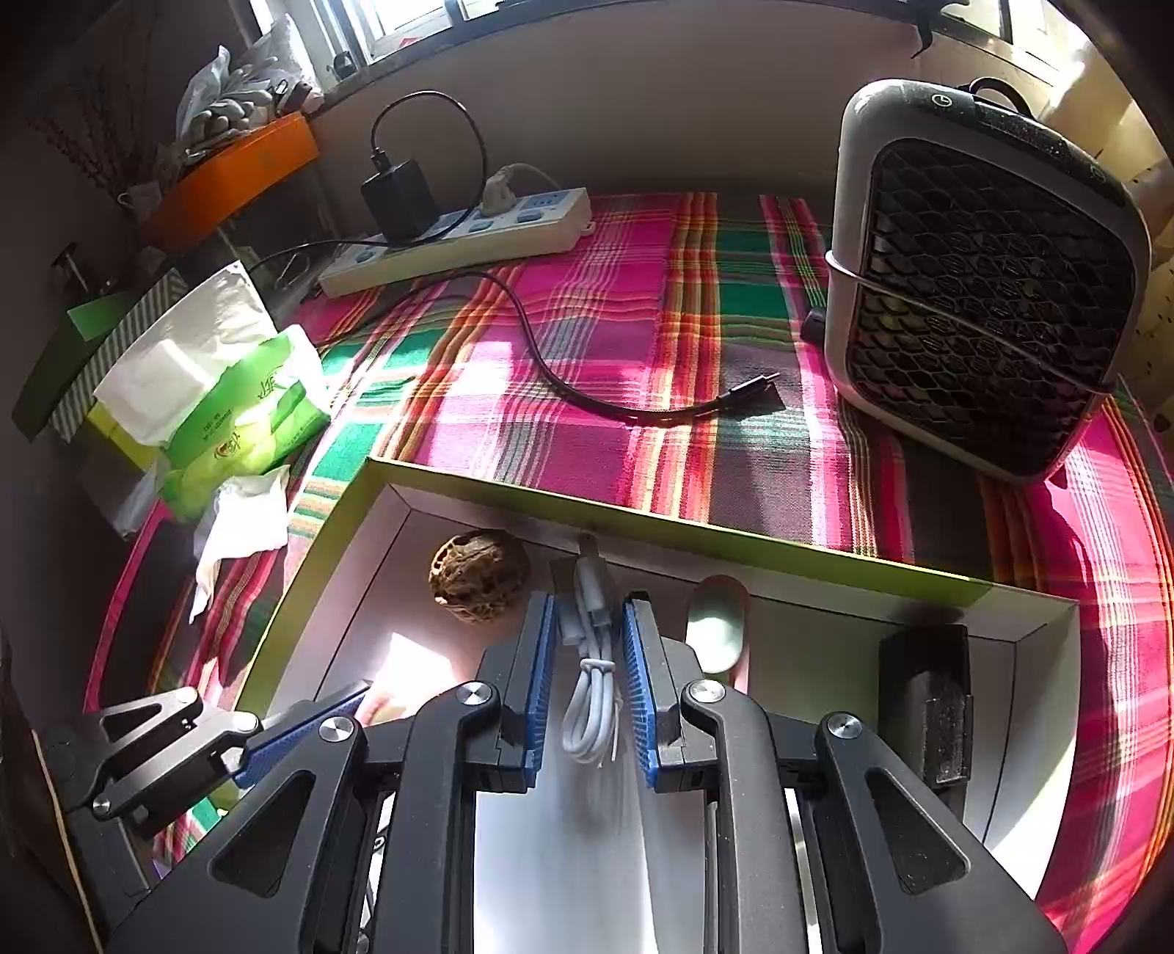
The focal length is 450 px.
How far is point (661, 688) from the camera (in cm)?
7.9
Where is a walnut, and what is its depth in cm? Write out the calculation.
Pixel: (478, 571)
Edges: (449, 609), (507, 533)
Span in the image = √((507 − 449)² + (609 − 533)²) = 96 px
Physical span ≈ 2.9 cm
Distance from the camera = focal length × physical span / span in the image = 450 × 2.9 / 96 = 13.6 cm
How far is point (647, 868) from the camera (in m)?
0.09
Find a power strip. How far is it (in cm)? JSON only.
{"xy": [544, 223], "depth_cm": 26.7}
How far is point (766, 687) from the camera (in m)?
0.11
